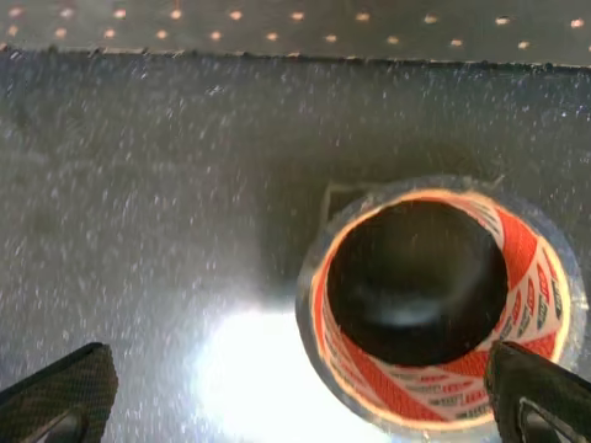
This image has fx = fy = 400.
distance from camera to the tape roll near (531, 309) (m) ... 0.15
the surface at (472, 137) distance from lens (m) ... 0.18
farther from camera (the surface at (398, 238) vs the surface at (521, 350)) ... surface at (398, 238)
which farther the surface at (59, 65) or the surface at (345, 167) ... surface at (59, 65)
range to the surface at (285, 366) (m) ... 0.19
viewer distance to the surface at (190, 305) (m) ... 0.20
